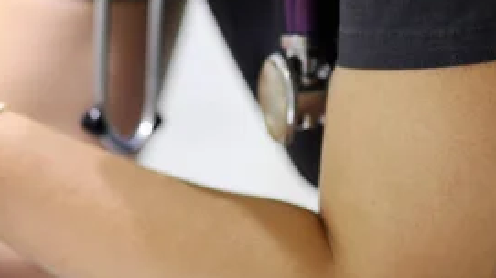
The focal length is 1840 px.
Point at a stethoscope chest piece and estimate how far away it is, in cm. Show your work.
Position in the image: (291, 90)
Opposite edges: (288, 145), (297, 35)
Span in the image = sqrt((297 - 288)^2 + (145 - 35)^2) = 110 px
Actual span: about 5.3 cm
Distance from the camera = focal length * actual span / span in the image = 1840 * 5.3 / 110 = 88.7 cm
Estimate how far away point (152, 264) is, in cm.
86.9
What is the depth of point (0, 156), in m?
0.883
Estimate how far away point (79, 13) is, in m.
1.086
